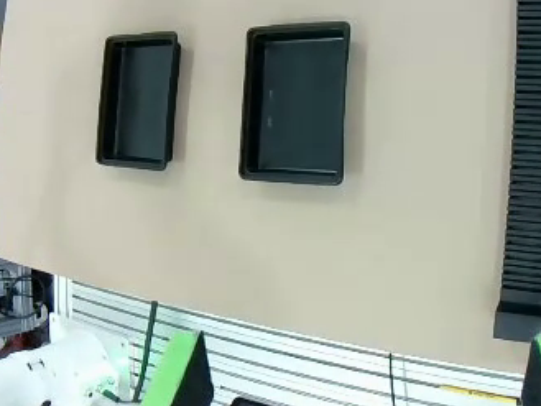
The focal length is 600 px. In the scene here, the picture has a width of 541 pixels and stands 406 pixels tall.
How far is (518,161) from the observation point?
56.4 cm

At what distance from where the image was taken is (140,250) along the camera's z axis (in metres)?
0.864

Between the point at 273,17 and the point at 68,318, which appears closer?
the point at 273,17

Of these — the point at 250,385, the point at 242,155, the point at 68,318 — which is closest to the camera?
the point at 242,155

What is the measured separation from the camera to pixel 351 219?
0.689 m

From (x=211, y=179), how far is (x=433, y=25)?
35.3 centimetres

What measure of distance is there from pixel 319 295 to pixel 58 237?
1.615 ft

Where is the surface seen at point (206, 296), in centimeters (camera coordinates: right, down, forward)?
(-9.0, 12.9, 80.7)

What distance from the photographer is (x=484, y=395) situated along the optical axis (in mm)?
744

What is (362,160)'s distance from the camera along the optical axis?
67.7cm

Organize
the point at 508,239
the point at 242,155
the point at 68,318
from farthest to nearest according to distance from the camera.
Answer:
the point at 68,318 > the point at 242,155 > the point at 508,239

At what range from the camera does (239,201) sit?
2.521 feet

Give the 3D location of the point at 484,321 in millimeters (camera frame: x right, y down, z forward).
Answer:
(233, 133, 612)

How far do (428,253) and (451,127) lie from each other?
0.474 feet

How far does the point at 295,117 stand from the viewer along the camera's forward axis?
718 millimetres

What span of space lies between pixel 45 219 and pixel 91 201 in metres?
0.130

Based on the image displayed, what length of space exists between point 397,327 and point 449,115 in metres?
0.252

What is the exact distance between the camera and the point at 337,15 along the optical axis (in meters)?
0.682

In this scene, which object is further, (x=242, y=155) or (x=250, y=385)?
(x=250, y=385)

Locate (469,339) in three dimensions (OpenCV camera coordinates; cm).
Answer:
(22.0, 15.5, 62.2)

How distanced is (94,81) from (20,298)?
159.6cm

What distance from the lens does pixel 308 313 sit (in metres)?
0.725
